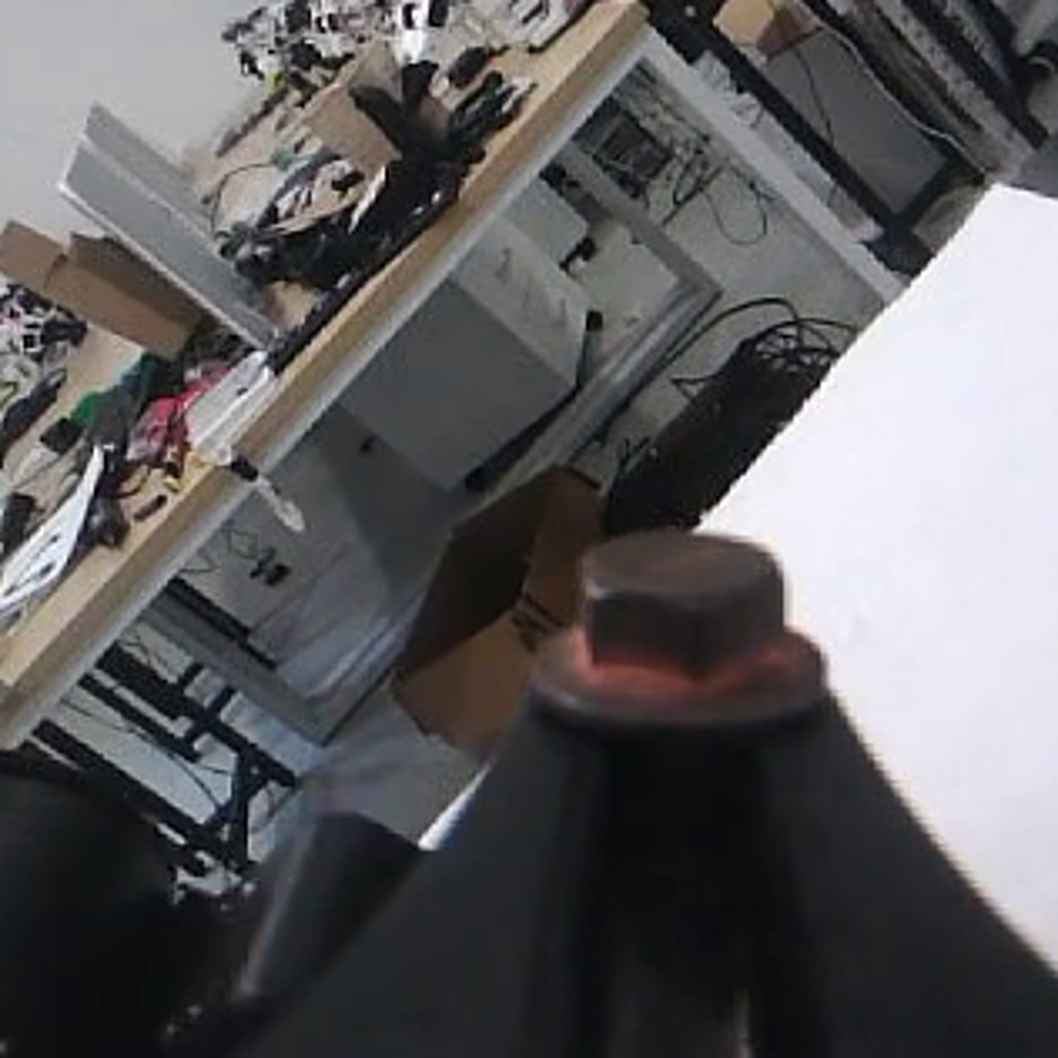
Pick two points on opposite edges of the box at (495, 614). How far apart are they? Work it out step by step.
Physical span ≈ 42.9 cm
Endpoints: (436, 732), (568, 469)
Span in pixels = √((568 - 436)² + (732 - 469)²) = 294 px
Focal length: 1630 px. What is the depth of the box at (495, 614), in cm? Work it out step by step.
Distance from the camera = focal length · physical span / span in pixels = 1630 · 42.9 / 294 = 237.8 cm
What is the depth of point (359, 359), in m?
1.901
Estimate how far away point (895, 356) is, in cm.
85.6
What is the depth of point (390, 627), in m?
3.271
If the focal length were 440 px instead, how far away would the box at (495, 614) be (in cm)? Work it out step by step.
Distance from the camera = focal length · physical span / span in pixels = 440 · 42.9 / 294 = 64.2 cm
